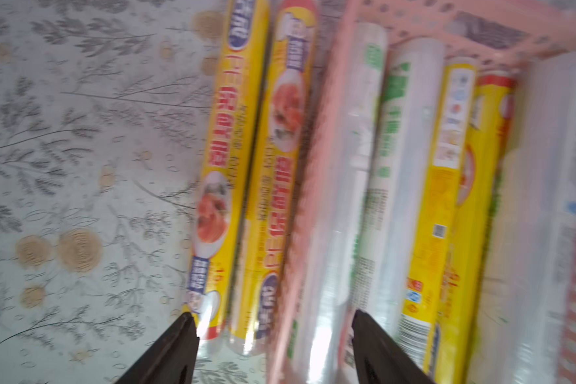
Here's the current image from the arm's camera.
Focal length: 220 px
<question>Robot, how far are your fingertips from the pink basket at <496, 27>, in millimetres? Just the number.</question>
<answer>269</answer>
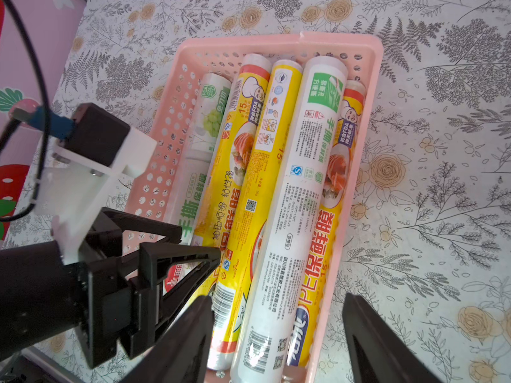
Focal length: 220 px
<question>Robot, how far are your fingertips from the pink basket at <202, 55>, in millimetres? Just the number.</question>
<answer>317</answer>
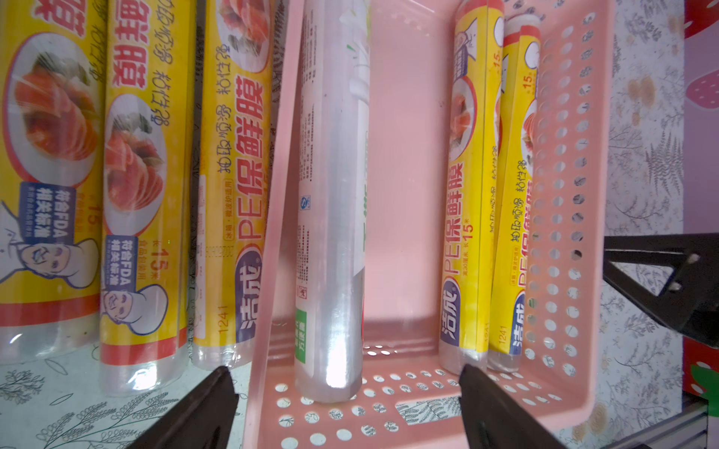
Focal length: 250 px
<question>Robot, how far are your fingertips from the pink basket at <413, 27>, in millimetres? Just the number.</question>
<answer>268</answer>
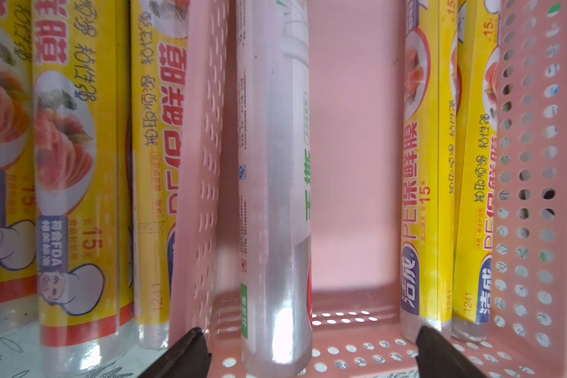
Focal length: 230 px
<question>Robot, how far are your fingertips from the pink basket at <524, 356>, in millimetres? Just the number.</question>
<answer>191</answer>
